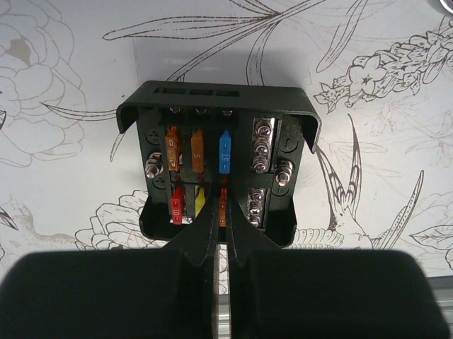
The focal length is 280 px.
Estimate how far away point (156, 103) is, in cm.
12.0
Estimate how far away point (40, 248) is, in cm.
22.9
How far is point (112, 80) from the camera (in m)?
0.144
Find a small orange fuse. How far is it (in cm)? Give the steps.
Location: (172, 141)
Edge pixels: (170, 128), (175, 171)
Apparent span = √((175 - 170)² + (171 - 128)²) = 43 px
True span ≈ 2.1 cm
Depth = focal length · true span / apparent span = 280 · 2.1 / 43 = 13.7 cm
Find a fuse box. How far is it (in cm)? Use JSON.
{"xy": [222, 141], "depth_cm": 12.4}
